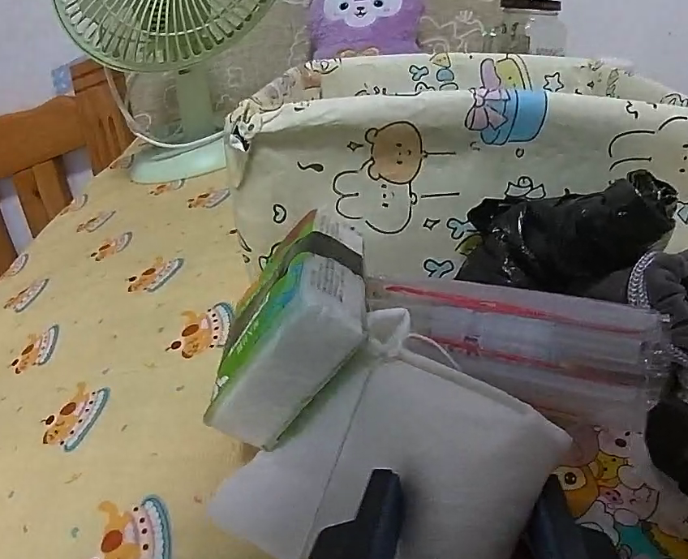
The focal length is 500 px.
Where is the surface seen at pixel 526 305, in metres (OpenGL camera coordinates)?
(0.051, -0.007, -0.134)

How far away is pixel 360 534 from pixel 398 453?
30 millimetres

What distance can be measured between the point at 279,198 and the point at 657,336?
13.3 cm

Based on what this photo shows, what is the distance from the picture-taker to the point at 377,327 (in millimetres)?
137

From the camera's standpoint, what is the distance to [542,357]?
129 mm

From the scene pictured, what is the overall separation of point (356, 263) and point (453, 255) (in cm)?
5.5

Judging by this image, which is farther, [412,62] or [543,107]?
[412,62]

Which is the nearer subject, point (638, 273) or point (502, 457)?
point (502, 457)

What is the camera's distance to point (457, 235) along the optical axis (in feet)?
0.61

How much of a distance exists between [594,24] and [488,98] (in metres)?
0.59

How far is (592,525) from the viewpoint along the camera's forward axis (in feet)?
0.32

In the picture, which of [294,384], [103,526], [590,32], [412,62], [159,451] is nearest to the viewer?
[294,384]

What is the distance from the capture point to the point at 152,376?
213 millimetres

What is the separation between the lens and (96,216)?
41.9 centimetres

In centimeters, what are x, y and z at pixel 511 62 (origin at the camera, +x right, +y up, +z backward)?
(9.6, 14.0, -28.1)

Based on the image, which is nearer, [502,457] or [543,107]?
[502,457]

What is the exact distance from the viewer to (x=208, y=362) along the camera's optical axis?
216mm

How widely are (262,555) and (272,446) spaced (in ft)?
0.11

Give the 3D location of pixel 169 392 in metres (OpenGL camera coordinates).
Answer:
(-0.077, -0.045, -0.203)

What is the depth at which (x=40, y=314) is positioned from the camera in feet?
0.93

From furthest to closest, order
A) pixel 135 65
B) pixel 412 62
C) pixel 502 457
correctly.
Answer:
pixel 135 65
pixel 412 62
pixel 502 457

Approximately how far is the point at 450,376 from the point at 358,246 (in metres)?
0.06

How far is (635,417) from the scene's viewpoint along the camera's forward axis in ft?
0.38
